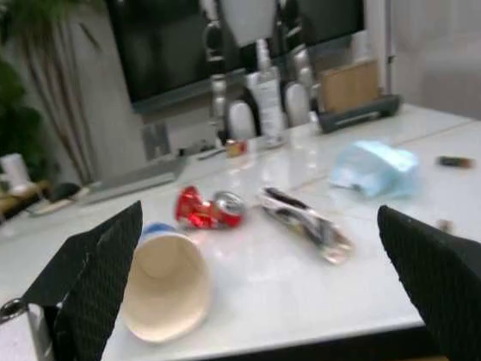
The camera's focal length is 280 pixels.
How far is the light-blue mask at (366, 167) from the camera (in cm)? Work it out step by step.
Real size ≈ 12.2 cm
Opposite edges: (337, 158), (417, 183)
Size in pixels = sqrt((417 - 337)^2 + (183 - 158)^2) = 84 px
Depth = focal length * real size / size in pixels = 280 * 12.2 / 84 = 40.7 cm
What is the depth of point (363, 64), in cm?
205.8
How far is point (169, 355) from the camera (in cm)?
26.5
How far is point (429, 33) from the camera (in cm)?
146.9
